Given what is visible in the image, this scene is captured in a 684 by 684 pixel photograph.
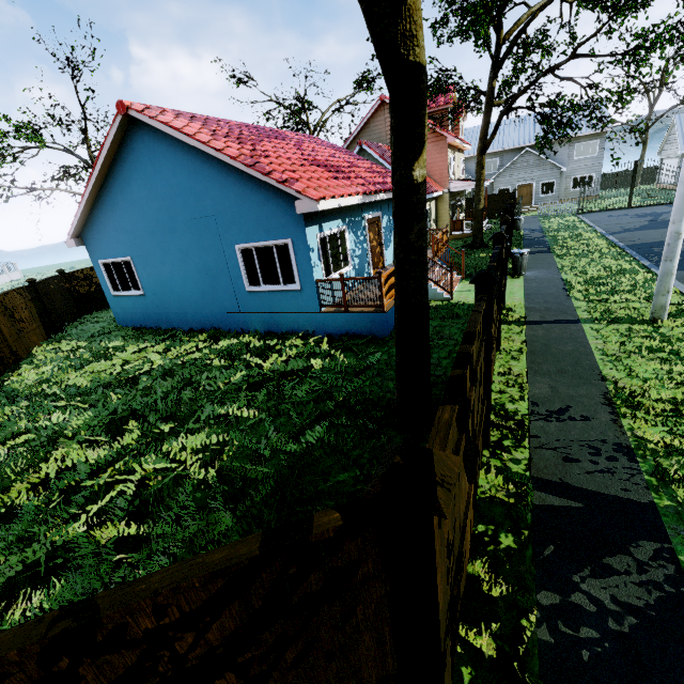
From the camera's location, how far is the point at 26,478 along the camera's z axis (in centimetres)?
577

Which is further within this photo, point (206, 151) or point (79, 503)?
point (206, 151)

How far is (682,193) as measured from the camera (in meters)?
7.18

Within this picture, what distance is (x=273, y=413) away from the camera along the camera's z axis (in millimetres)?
6578

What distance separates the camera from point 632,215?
24172 millimetres

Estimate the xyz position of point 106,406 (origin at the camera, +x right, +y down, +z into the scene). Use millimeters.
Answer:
(-5292, 1452, 7680)

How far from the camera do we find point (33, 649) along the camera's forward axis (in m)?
1.15

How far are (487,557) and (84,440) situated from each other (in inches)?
284

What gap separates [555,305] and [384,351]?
5600mm

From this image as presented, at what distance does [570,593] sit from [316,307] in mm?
7929

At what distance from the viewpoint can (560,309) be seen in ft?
31.9

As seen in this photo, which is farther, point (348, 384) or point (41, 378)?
point (41, 378)

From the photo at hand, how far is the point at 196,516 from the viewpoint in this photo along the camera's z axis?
4367mm

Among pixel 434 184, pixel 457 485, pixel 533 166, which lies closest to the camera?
pixel 457 485

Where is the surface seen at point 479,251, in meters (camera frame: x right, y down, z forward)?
(7.42, -4.88, 18.48)

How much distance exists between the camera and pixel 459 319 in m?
9.97

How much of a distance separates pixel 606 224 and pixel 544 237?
5518 mm

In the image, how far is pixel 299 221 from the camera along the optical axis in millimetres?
8953

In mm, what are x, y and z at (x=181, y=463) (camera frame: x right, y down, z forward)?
(-2737, 2064, 5820)

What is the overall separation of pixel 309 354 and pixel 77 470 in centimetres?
524

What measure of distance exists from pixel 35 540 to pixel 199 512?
2258mm

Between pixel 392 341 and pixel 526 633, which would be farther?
pixel 392 341

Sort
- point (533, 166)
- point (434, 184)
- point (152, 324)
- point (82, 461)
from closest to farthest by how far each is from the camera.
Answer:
point (82, 461), point (152, 324), point (434, 184), point (533, 166)
